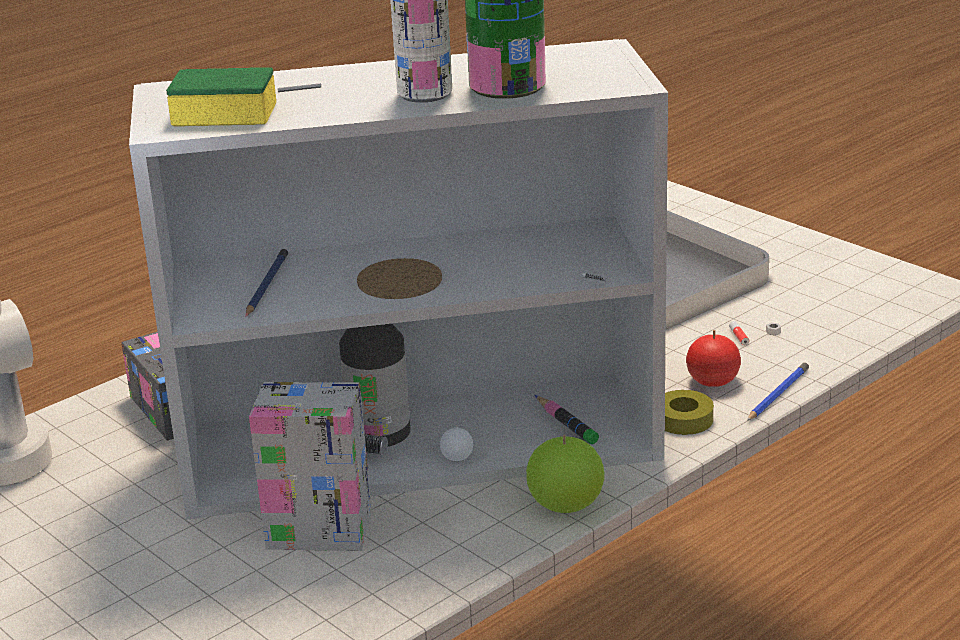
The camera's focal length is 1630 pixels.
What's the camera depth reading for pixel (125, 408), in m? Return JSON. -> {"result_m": 1.87}
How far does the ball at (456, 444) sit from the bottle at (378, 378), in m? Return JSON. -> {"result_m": 0.11}
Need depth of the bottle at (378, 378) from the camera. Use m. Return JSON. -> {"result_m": 1.71}
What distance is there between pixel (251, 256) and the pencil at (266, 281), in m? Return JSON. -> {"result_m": 0.08}
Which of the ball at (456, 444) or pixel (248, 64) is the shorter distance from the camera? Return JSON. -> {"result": "ball at (456, 444)"}
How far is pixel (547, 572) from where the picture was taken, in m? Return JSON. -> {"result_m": 1.59}
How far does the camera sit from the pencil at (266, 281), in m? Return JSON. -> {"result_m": 1.65}
